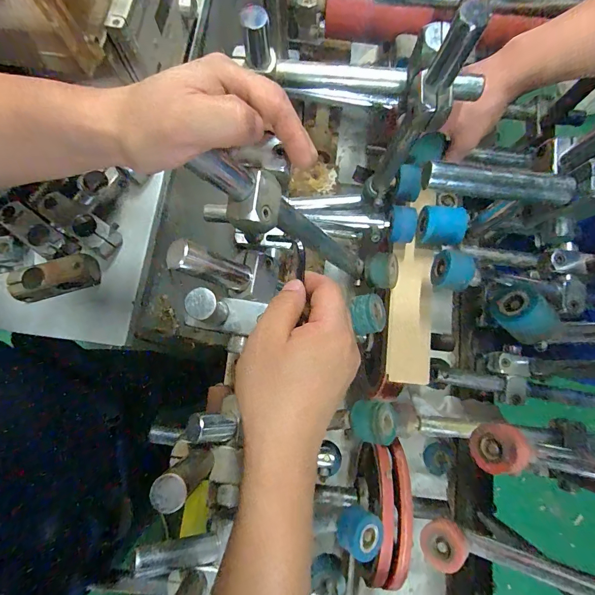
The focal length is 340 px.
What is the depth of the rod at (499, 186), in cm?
27.9
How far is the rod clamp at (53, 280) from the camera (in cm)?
38.2
